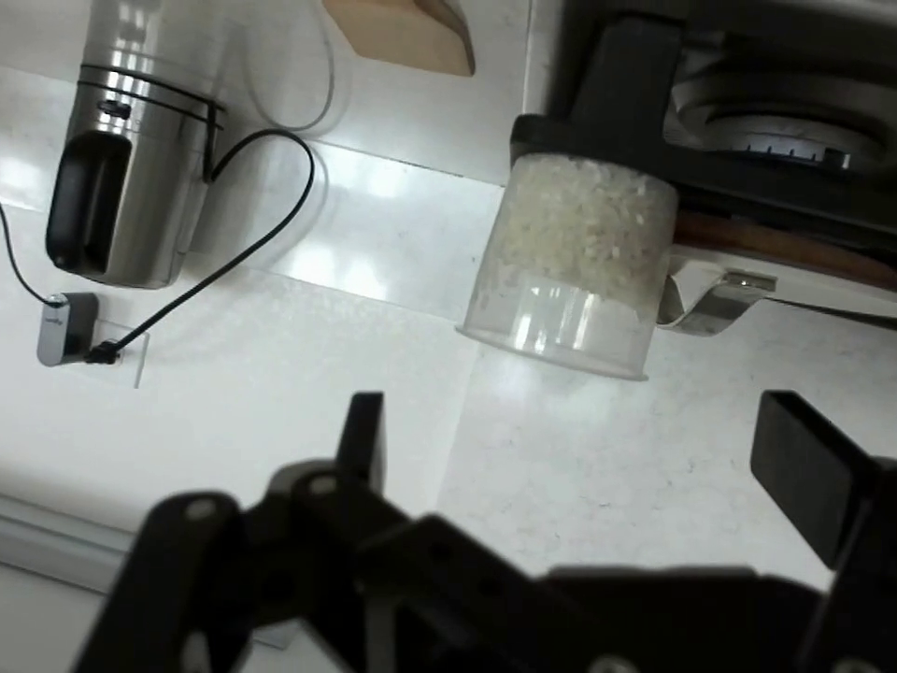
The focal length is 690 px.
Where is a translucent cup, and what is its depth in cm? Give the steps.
Position in the image: (576, 263)
Endpoints: (550, 360), (595, 161)
Apparent span = sqrt((595 - 550)^2 + (360 - 161)^2) = 204 px
Physical span ≈ 6.3 cm
Depth = focal length * physical span / apparent span = 690 * 6.3 / 204 = 21.3 cm
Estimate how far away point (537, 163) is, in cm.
21.9
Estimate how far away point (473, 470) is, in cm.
75.5
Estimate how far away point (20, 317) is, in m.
0.82
